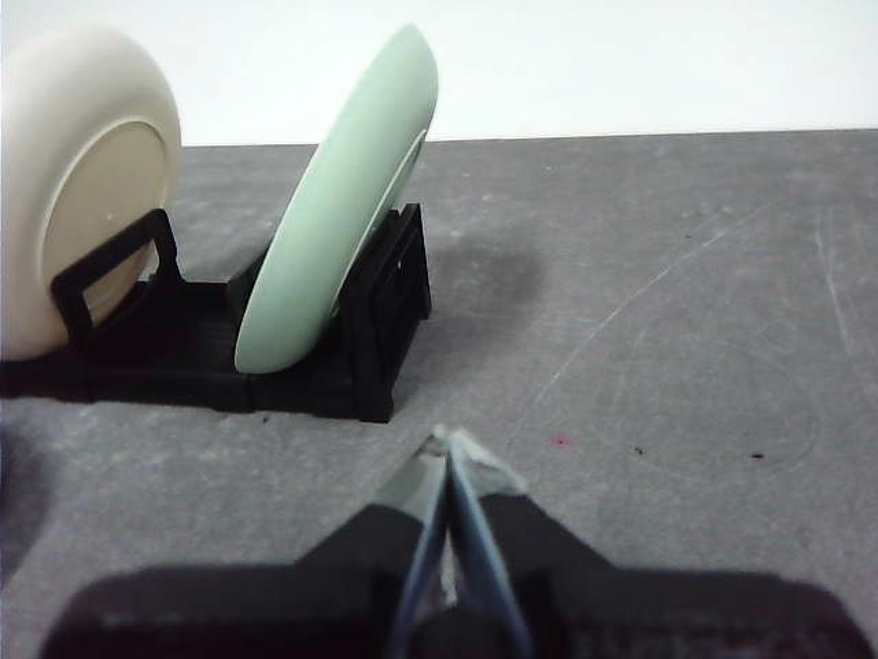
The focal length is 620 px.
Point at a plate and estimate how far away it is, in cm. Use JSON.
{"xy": [358, 172], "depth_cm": 25.1}
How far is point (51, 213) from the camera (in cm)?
30.6
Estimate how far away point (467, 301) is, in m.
0.433
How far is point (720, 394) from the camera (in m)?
0.328
